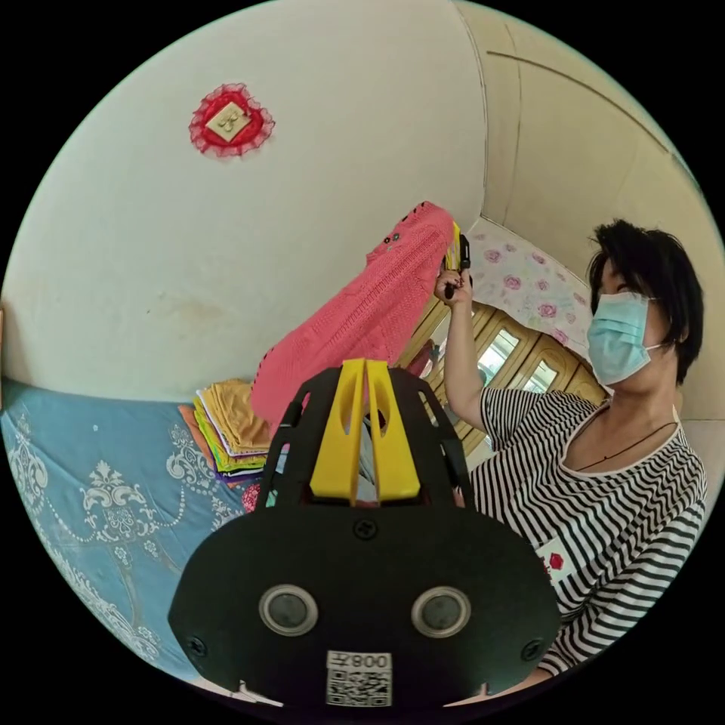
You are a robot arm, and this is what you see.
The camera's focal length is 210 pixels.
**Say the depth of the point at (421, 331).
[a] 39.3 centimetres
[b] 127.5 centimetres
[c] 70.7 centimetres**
[b]

